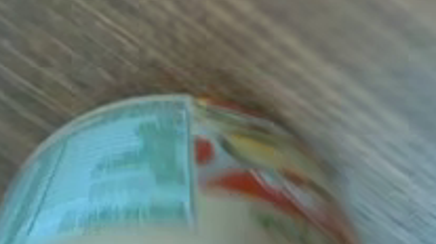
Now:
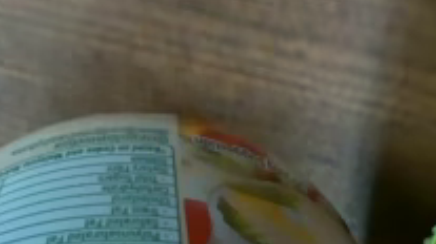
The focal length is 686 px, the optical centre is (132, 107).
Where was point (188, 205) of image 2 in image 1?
moved
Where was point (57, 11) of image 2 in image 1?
[374, 130]
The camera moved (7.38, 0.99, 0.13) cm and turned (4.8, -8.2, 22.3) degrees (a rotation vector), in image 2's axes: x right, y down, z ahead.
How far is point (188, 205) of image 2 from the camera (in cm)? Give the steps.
Match in image 1: it moved, so can't triangulate
Estimated depth ≈ 8.1 cm
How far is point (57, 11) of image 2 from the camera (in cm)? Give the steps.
Match in image 1: (374, 130)
Lens distortion: small
With the camera's turn undone = (374, 130) rotated by (-4.8, 8.2, -22.3) degrees = (490, 70)
Parallax in x = 490 - 57 = 433 px
Pixels from centre = 490 - 132 = 358 px
Depth = (focal length × move right - pixels from centre × move ahead) / parallax = (686 × 7.38 - 358 × 0.13) / 433 = (5062.68 - 46.54) / 433 = 5016.14 / 433 = 11.6 cm
